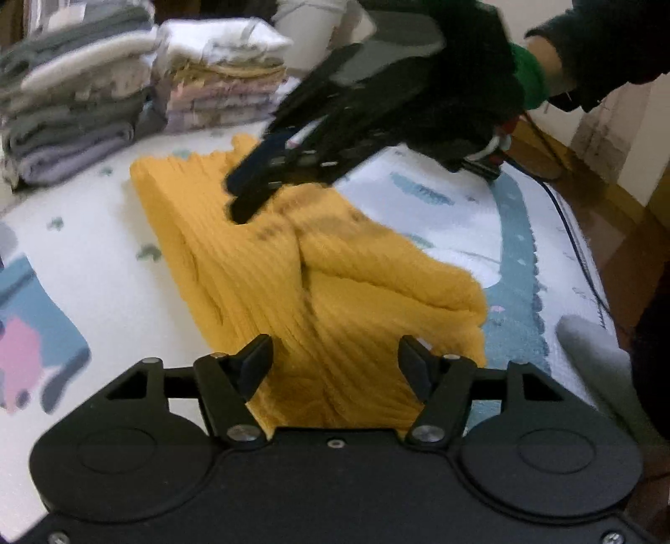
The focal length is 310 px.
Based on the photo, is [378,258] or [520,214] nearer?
[378,258]

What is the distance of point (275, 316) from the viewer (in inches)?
7.44

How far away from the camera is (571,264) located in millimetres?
415

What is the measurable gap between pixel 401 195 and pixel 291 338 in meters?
0.302

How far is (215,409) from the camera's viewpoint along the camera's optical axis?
6.6 cm

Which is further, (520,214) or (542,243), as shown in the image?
(520,214)

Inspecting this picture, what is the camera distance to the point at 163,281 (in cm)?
22.5

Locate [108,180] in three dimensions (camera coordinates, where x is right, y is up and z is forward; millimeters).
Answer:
(-291, 111, 305)

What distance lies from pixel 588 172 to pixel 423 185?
48.94 inches

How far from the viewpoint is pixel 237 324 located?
187mm

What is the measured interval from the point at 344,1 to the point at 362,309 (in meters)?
1.484

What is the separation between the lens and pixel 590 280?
0.395 metres

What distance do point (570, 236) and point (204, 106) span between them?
0.729m

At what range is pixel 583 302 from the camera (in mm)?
342

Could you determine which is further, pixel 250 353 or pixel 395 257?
pixel 395 257

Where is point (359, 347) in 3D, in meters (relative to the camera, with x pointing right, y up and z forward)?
(0.016, -0.054, 0.205)

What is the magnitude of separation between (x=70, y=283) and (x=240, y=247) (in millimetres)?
164

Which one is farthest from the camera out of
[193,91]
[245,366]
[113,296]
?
[193,91]

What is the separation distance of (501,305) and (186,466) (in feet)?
1.072

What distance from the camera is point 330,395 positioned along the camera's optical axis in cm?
17.8

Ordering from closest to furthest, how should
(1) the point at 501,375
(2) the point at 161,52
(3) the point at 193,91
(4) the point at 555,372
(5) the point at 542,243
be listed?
(1) the point at 501,375 → (4) the point at 555,372 → (2) the point at 161,52 → (3) the point at 193,91 → (5) the point at 542,243

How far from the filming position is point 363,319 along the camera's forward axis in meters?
0.225

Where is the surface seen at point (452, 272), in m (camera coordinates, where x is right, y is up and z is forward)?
(0.094, -0.004, 0.241)
